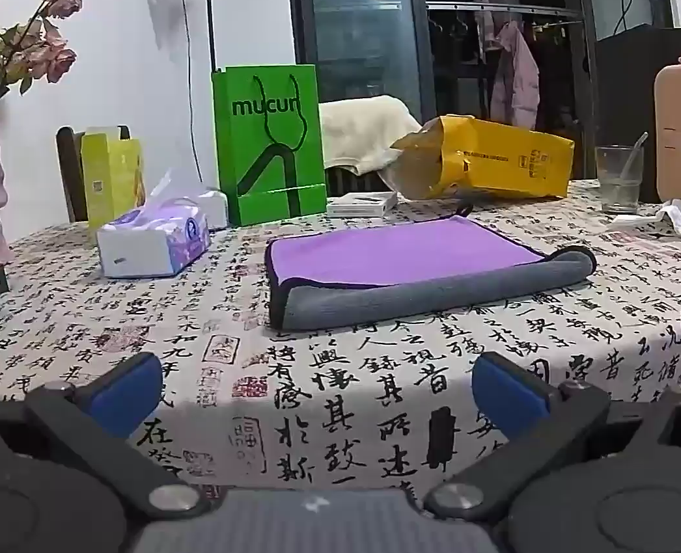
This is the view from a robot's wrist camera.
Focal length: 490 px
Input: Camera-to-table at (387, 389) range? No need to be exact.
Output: 29 centimeters.
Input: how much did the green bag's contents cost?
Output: i can't tell what they cost from a photo.
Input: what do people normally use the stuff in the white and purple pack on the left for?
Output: wiping hands, faces or small spills
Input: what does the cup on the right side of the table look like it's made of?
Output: it looks like clear glass or see-through plastic.
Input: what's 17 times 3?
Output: 17 times 3 is 51.
